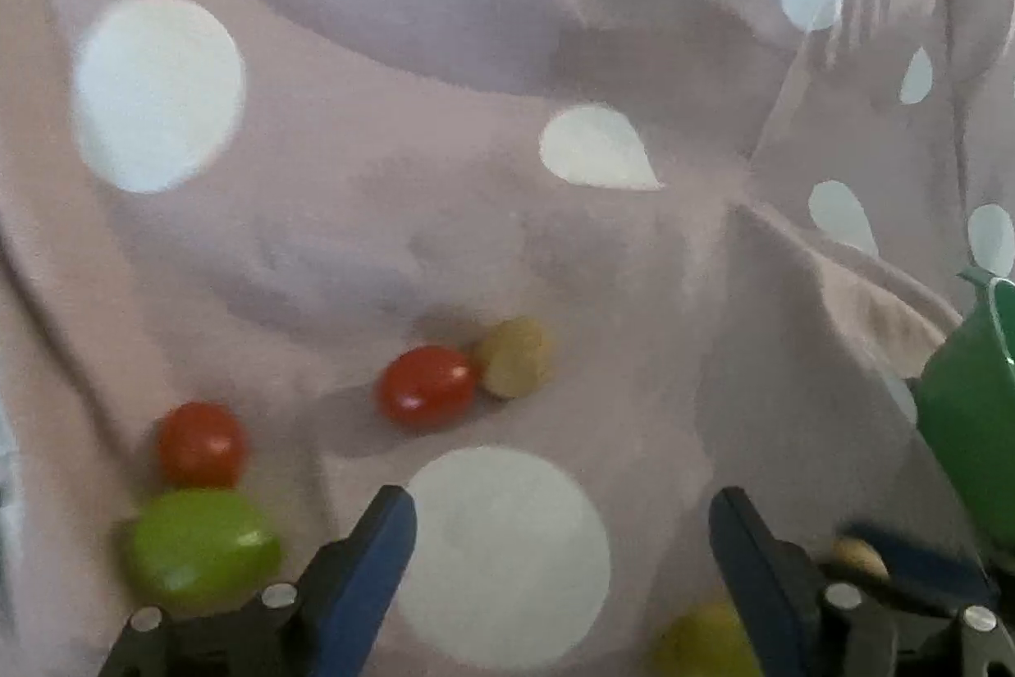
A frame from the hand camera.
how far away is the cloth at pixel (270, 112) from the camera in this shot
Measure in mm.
The cloth at pixel (270, 112) lies at roughly 131 mm from the camera.
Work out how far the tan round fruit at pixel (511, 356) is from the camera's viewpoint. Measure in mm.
The tan round fruit at pixel (511, 356) is at a depth of 157 mm.
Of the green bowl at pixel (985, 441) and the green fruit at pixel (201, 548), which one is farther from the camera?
Comparing how far the green fruit at pixel (201, 548) and the green bowl at pixel (985, 441) are from the camera, the farther is the green bowl.
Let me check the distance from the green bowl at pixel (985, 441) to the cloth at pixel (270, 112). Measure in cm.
The estimated distance from the cloth at pixel (270, 112) to the green bowl at pixel (985, 441) is 29.3 cm.
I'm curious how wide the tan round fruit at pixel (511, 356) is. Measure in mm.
The physical width of the tan round fruit at pixel (511, 356) comes out to 24 mm.
